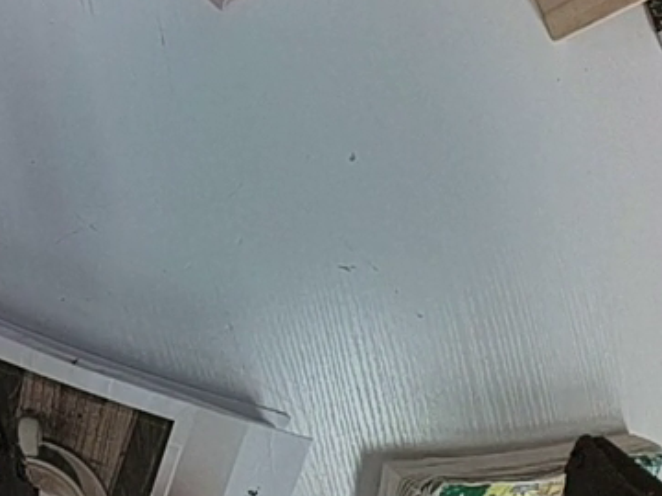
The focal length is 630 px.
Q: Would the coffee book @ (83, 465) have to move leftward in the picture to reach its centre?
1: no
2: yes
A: 1
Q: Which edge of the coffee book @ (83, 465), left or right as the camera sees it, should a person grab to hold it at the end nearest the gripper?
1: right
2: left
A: 1
